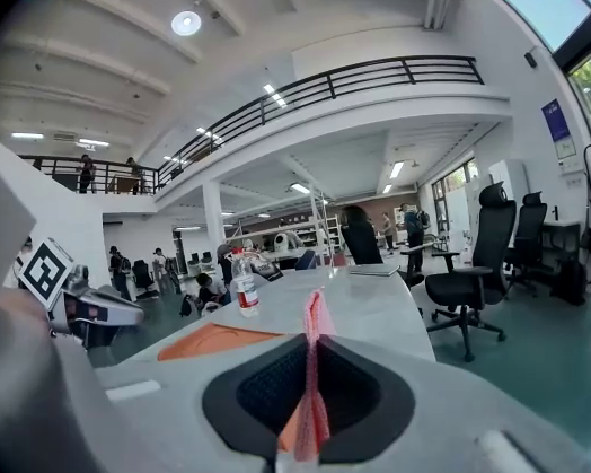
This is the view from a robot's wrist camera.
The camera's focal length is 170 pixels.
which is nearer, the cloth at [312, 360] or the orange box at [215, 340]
Going with the cloth.

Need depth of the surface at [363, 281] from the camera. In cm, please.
That's 66.8 cm.

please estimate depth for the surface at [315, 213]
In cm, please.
Roughly 245.2 cm from the viewpoint.

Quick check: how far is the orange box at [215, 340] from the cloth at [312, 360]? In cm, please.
I get 27.0 cm.

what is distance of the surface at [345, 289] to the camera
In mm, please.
About 618 mm.

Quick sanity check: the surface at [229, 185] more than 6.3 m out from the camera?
no

